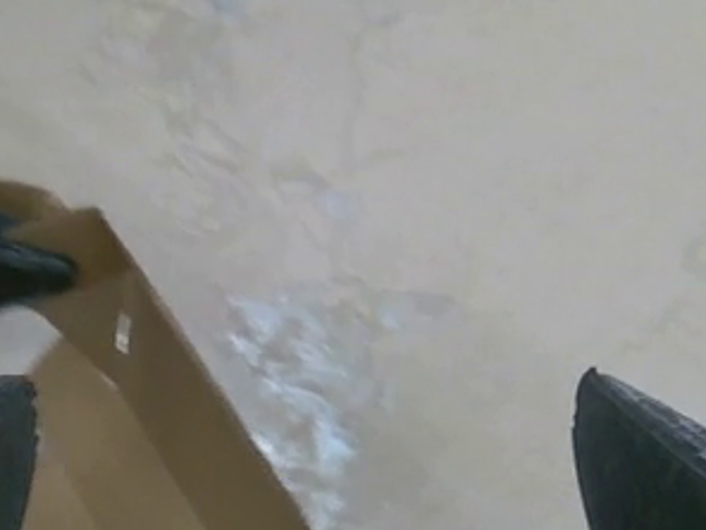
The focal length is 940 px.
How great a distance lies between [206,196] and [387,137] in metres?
0.11

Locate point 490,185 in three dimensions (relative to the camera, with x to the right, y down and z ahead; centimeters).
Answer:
(7.4, -4.3, 51.6)

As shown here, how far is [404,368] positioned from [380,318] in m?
0.03

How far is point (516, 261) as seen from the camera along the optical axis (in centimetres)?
49.5

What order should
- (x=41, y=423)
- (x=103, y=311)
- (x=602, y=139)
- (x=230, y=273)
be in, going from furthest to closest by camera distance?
(x=602, y=139) > (x=230, y=273) > (x=41, y=423) > (x=103, y=311)

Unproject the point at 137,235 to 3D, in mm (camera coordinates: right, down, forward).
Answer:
(-117, -16, 504)

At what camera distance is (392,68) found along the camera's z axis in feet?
1.81

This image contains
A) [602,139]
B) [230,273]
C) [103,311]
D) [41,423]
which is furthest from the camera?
[602,139]

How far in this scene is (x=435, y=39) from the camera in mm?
562

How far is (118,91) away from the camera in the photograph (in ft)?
1.80

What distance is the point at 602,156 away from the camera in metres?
0.52

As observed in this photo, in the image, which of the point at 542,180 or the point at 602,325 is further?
the point at 542,180

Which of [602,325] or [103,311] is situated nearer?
[103,311]

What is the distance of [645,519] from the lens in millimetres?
117

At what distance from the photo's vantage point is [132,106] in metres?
0.54

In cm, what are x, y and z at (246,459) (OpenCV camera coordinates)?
(-3.9, 7.2, 34.5)

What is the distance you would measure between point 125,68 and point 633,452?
19.21 inches

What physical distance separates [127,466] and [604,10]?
0.38 m

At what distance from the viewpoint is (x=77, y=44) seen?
0.56m

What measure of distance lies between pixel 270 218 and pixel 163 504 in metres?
0.16

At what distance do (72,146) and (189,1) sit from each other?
0.401ft

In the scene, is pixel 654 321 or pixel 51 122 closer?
pixel 654 321

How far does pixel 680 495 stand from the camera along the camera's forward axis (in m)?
0.11
